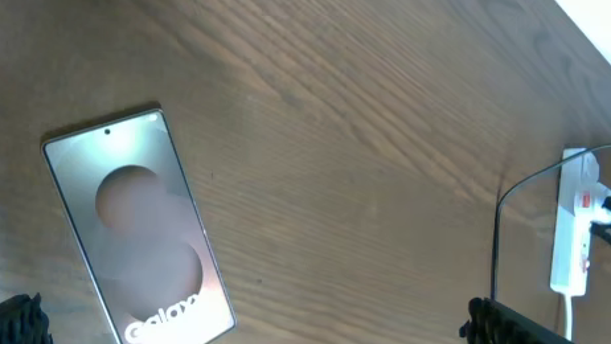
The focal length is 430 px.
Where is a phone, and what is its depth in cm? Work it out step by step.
Position in the image: (113, 162)
Edges: (85, 265), (199, 222)
Span in pixels = sqrt((199 - 85)^2 + (265 - 222)^2) = 122 px
Actual span ≈ 7.7 cm
Distance = focal length * actual span / span in pixels = 430 * 7.7 / 122 = 27.1 cm
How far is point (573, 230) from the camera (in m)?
0.58
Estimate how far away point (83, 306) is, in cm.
26.2
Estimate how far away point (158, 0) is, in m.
0.30
